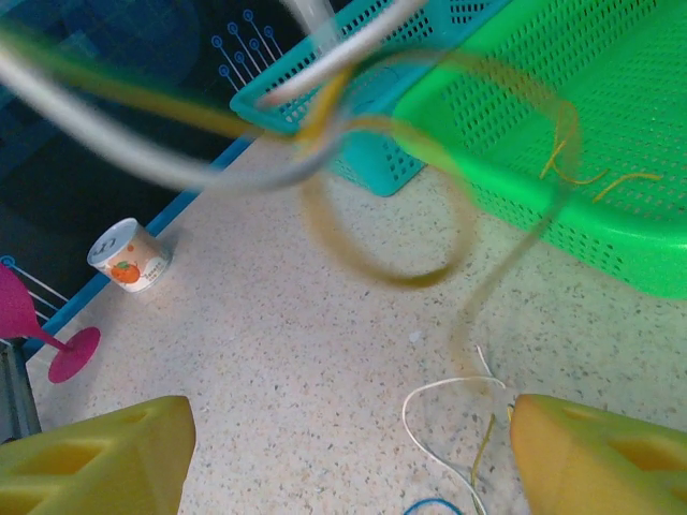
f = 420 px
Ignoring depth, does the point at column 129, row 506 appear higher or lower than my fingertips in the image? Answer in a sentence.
In the image, the point at column 129, row 506 appears lower than the fingertips.
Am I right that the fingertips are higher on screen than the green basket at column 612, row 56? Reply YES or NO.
NO.
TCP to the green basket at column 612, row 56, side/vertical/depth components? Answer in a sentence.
The green basket at column 612, row 56 is 24.4 centimetres to the right, 7.3 centimetres up and 36.1 centimetres forward.
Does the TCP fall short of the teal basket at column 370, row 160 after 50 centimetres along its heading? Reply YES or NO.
NO.
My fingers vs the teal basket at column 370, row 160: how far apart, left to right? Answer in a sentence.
I'd say 2.0 centimetres to the right.
